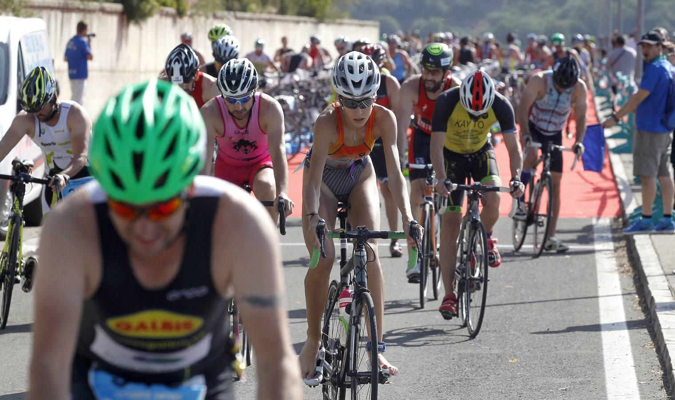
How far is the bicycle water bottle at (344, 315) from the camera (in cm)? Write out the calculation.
Endpoints: (348, 287), (341, 346)
Real size ~ 30.5 cm
Size in the image = sqrt((348 - 341)**2 + (346 - 287)**2) = 59 px
Focal length ~ 1890 px
Depth = focal length * real size / size in the image = 1890 * 30.5 / 59 = 977.0 cm
